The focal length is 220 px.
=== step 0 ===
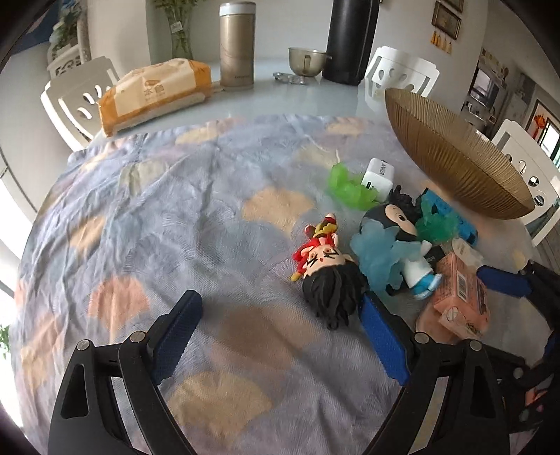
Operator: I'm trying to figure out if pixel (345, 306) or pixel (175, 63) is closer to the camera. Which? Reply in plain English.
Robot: Pixel (345, 306) is closest.
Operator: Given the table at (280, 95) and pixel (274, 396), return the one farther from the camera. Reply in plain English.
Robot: The table at (280, 95) is more distant.
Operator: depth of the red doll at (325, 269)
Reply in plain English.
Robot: Approximately 11.1 centimetres.
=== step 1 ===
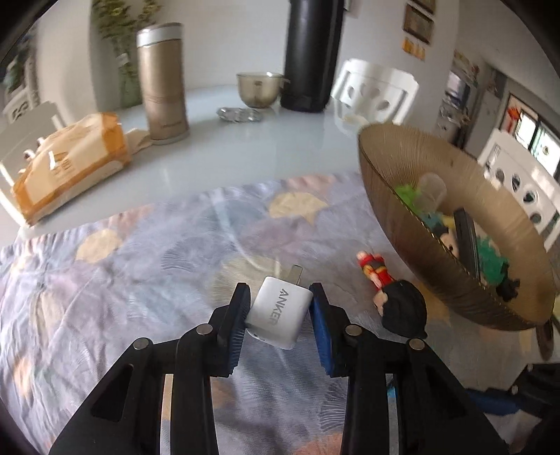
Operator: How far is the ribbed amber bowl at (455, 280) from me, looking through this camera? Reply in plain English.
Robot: Its depth is about 8.0 centimetres.
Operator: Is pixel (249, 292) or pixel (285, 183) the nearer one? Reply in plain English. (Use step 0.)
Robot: Pixel (249, 292), I think.
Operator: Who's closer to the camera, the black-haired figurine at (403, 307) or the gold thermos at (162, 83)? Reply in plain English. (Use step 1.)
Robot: That would be the black-haired figurine.
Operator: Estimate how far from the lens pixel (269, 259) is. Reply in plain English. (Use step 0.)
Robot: I'd say 14.2 centimetres.
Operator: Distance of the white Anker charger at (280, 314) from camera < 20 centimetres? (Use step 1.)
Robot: Yes.
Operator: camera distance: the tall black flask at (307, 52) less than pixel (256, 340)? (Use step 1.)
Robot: No.
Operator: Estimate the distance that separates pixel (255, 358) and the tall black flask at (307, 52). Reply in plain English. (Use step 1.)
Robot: I get 50.0 centimetres.
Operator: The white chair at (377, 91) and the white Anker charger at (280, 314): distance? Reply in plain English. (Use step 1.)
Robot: About 77.3 centimetres, straight-line.
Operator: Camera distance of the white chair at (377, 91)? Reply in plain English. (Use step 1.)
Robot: 55.8 centimetres.
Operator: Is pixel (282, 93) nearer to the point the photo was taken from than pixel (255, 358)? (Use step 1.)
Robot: No.
